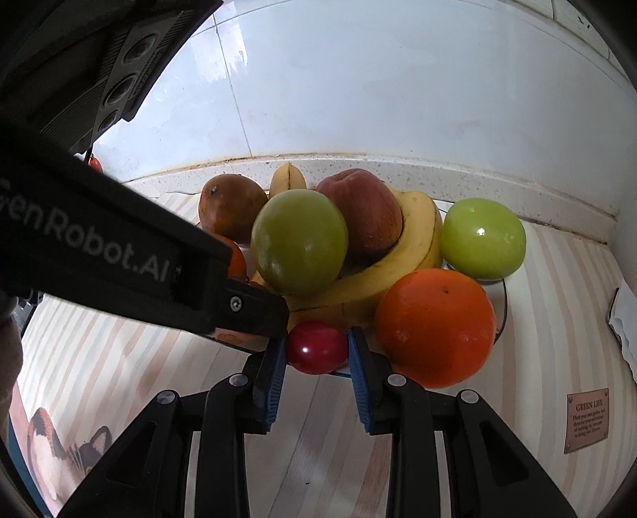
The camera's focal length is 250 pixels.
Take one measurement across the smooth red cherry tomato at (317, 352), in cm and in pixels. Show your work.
True size: about 2.6 cm
Endpoints: (317, 320), (317, 374)
Size in pixels = 374 - 320 = 54 px
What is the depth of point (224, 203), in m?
0.173
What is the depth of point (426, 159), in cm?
22.5
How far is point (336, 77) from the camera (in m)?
0.184
